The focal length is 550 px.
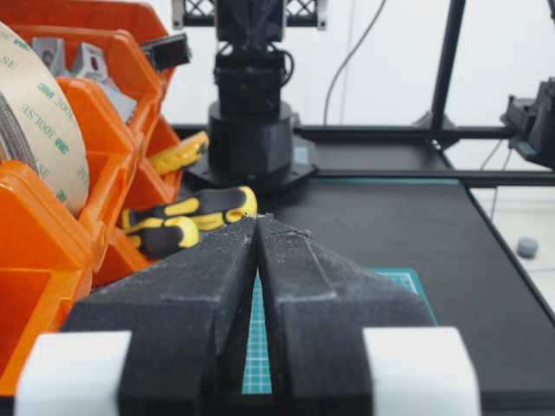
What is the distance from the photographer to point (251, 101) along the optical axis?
74.1 cm

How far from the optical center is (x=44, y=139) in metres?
0.220

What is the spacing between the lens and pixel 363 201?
2.460ft

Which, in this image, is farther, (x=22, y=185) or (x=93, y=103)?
(x=93, y=103)

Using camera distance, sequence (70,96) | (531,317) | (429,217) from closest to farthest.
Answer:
(70,96) → (531,317) → (429,217)

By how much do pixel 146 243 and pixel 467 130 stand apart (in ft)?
2.404

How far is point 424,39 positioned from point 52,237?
79.48 inches

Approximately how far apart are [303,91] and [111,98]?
5.766ft

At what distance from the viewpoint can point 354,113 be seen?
212.6cm

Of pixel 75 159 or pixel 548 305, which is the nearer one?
pixel 75 159

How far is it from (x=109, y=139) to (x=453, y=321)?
15.67 inches

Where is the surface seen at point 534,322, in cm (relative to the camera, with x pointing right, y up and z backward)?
(26.8, -11.9, -55.1)

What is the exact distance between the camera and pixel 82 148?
0.780ft

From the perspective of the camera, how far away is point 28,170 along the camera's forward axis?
0.687 ft

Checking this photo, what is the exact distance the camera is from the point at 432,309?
0.564 m

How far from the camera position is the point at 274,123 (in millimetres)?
744

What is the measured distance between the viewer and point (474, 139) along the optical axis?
0.954 m

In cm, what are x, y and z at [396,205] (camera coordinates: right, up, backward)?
(17.4, -0.2, -74.3)

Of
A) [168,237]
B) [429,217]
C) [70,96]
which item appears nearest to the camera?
[70,96]

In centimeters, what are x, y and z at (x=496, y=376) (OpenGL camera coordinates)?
(20.4, -15.3, -48.9)

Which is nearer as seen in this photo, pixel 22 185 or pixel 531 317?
pixel 22 185

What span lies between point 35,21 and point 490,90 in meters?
1.946

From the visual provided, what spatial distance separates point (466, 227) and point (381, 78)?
1475 mm
